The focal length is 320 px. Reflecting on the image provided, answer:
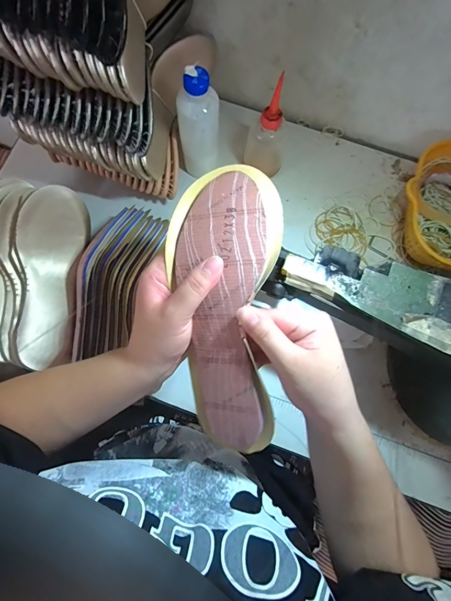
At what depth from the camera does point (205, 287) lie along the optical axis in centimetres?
25.8

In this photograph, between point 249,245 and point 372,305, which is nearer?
point 249,245

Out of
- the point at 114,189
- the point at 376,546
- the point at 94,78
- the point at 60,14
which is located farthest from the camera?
the point at 114,189

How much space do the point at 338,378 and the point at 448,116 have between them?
467mm

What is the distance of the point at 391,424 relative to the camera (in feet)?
1.539

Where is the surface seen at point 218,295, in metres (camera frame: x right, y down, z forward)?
(-0.005, -0.005, 0.267)

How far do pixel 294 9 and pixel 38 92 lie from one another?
33.6 cm

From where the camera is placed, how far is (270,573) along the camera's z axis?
226 millimetres

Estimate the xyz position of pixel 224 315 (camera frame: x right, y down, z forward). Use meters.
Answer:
(-0.001, 0.013, 0.270)

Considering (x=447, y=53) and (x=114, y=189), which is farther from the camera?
(x=114, y=189)

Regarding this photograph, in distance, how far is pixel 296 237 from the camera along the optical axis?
1.727 feet

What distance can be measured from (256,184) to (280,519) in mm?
296

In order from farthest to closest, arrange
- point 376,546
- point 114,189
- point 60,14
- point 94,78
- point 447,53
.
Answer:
point 114,189 > point 447,53 > point 94,78 > point 376,546 > point 60,14

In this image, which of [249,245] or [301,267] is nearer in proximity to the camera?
[249,245]

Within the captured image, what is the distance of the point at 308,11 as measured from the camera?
1.352ft

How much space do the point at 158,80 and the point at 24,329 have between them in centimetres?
39.7

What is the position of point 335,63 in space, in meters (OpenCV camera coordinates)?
(0.156, -0.338, 0.457)

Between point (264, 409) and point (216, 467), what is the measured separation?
0.308 ft

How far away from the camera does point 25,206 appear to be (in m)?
0.434

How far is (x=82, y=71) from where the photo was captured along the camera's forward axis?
31.3 centimetres

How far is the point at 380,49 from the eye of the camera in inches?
16.68

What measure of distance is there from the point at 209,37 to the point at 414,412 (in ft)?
2.063

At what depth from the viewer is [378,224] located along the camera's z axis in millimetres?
529
